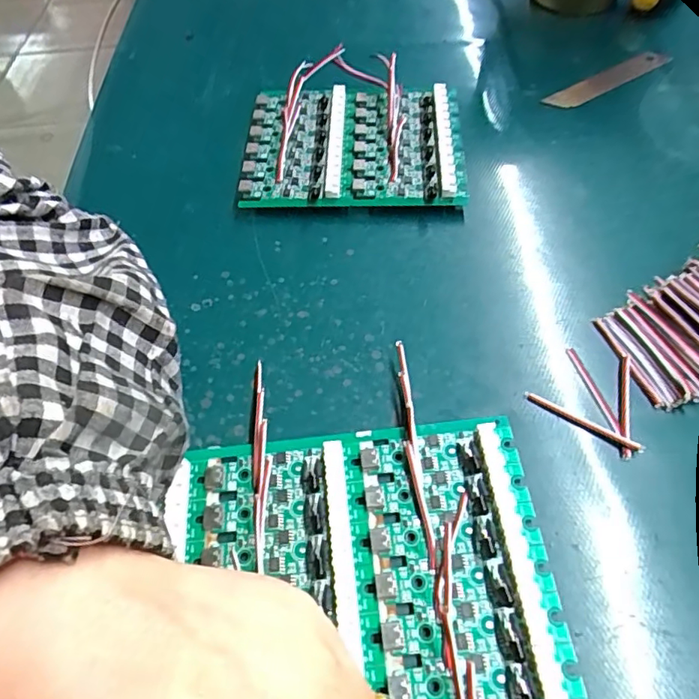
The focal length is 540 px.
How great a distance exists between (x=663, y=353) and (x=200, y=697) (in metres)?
0.216

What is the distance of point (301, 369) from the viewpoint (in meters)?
0.249

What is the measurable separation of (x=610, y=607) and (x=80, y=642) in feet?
0.556

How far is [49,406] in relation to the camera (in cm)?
15.5

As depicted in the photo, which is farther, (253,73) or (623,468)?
(253,73)

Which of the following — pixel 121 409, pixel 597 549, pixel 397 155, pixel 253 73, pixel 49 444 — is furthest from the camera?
pixel 253 73

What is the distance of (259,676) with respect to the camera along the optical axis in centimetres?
13.0

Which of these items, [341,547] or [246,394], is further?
[246,394]

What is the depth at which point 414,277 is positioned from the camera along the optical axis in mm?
276

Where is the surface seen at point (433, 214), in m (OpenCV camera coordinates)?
(0.045, -0.073, 0.291)

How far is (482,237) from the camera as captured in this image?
282mm

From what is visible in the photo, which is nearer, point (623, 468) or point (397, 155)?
point (623, 468)

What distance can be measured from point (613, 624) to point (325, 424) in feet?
0.422

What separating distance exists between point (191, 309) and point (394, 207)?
12.0 centimetres

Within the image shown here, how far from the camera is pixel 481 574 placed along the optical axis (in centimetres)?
19.6

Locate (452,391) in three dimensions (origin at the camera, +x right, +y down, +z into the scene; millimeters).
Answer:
(46, 18, 239)

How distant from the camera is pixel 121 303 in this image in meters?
0.199

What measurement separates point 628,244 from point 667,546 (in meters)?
0.151

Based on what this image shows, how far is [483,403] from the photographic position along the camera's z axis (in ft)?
0.770

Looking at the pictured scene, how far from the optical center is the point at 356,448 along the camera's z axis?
0.224 meters

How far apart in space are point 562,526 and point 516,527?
0.022 metres

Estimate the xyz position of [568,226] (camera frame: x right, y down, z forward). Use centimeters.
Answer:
(11.5, -6.4, 28.4)

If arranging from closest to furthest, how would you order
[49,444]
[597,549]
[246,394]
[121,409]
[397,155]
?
[49,444], [121,409], [597,549], [246,394], [397,155]
